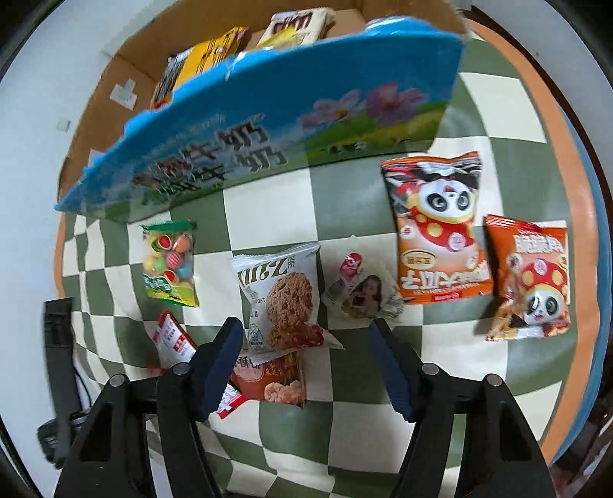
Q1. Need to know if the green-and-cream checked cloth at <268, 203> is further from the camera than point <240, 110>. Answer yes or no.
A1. yes

